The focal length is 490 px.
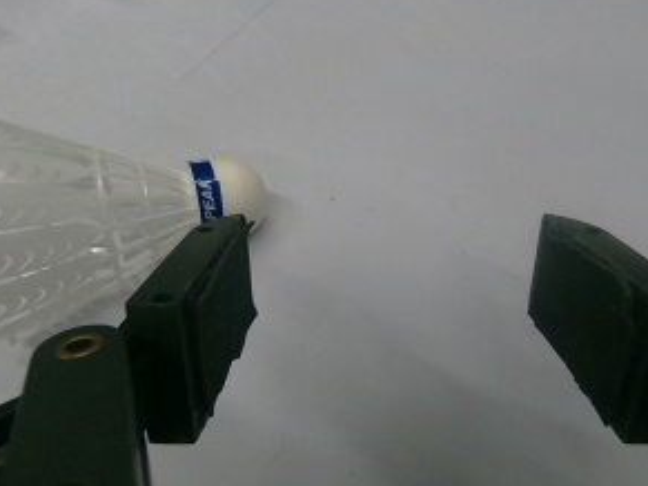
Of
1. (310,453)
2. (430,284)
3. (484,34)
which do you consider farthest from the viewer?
(484,34)

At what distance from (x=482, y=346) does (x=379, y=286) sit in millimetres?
34

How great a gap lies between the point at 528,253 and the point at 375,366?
0.059 m

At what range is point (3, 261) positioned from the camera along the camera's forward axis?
113mm

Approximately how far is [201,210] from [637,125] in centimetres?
15.8

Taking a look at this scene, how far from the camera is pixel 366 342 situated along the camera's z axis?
0.133 m

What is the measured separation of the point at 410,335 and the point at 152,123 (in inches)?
5.55

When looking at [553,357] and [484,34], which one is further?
[484,34]

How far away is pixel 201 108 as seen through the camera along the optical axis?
0.207 m

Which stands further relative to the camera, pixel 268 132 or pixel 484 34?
pixel 484 34

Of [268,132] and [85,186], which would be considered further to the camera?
[268,132]

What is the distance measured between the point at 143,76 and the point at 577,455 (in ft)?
0.736

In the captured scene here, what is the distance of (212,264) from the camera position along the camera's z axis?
0.080m

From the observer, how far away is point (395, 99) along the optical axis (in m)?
0.196

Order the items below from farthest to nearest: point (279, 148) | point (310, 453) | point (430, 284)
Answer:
1. point (279, 148)
2. point (430, 284)
3. point (310, 453)

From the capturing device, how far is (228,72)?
0.727ft

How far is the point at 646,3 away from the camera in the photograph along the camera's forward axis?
0.723 feet

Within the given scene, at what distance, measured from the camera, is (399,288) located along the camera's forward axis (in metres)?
0.142

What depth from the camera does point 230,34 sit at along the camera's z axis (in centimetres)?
24.3

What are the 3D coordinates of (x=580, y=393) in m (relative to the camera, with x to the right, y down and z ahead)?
(0.064, 0.038, 0.117)

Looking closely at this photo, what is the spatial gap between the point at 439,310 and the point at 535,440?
0.040 meters

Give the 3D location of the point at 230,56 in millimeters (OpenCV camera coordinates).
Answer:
(-44, -88, 229)

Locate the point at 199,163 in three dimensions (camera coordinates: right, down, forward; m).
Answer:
(-0.036, -0.023, 0.145)
